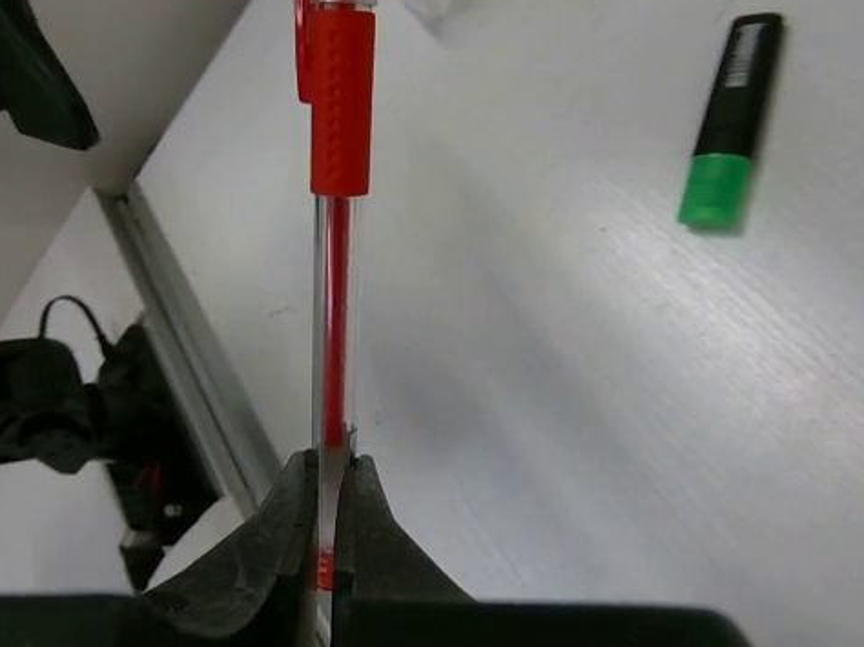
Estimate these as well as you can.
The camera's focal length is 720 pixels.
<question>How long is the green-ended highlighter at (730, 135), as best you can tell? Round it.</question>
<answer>4 inches</answer>
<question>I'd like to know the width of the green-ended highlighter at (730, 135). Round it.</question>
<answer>1 inch</answer>
